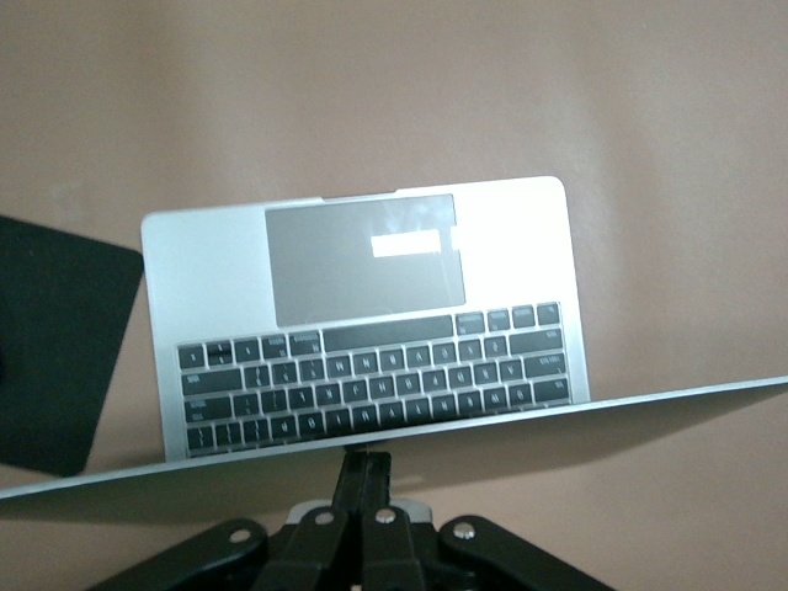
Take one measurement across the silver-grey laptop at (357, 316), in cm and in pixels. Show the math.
Real size ≈ 30.1 cm
Edge pixels: (154, 339), (576, 292)
Size in the image = √((576 - 154)² + (339 - 292)²) = 425 px
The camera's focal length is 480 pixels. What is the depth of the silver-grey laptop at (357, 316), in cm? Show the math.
Distance = focal length · real size / size in the image = 480 · 30.1 / 425 = 34.0 cm
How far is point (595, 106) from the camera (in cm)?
36.5
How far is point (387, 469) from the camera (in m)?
0.150
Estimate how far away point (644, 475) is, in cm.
35.6
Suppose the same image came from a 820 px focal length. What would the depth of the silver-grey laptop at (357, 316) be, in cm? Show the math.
Distance = focal length · real size / size in the image = 820 · 30.1 / 425 = 58.1 cm
